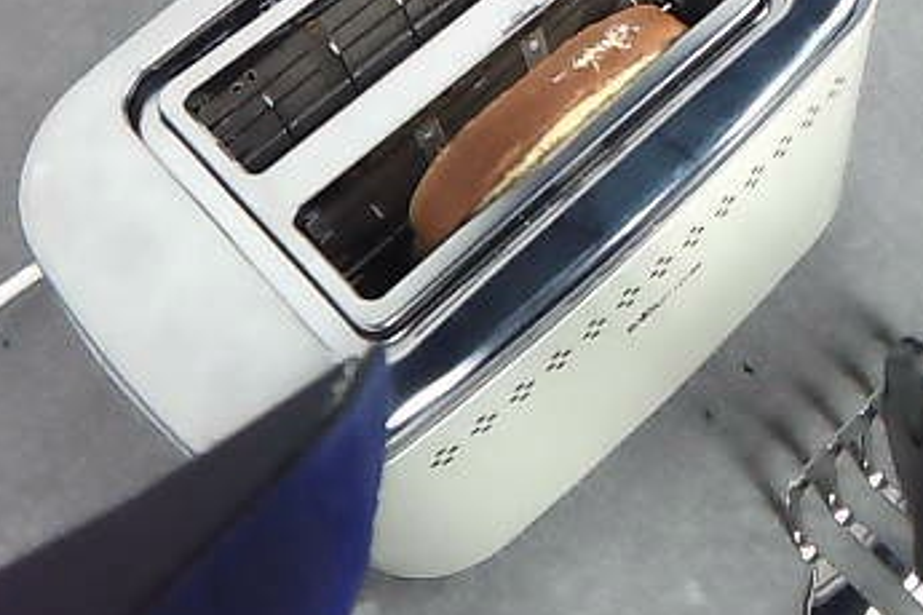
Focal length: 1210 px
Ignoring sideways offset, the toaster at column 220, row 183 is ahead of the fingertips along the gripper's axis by 7.9 in.
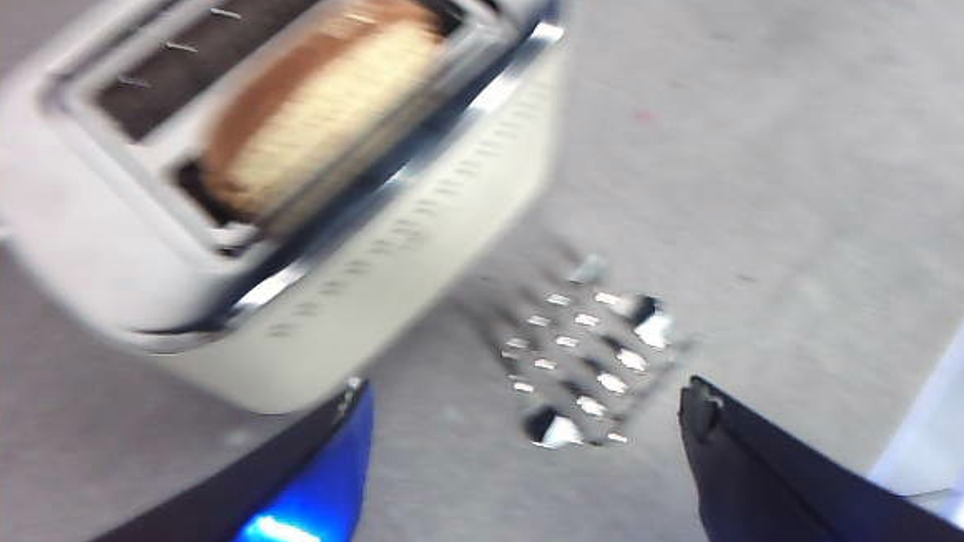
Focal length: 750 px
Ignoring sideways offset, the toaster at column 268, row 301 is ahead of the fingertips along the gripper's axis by 6.0 in.
